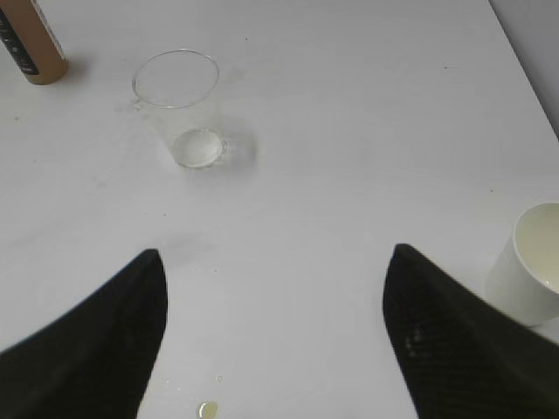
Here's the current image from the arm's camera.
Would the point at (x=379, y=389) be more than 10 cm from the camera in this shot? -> yes
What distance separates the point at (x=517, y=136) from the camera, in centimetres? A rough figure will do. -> roughly 43 cm
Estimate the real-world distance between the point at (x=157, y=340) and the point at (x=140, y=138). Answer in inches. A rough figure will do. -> roughly 14 in
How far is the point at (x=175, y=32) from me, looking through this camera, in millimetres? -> roughly 538 mm
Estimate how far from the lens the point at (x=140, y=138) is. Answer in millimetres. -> roughly 443 mm
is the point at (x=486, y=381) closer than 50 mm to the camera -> no
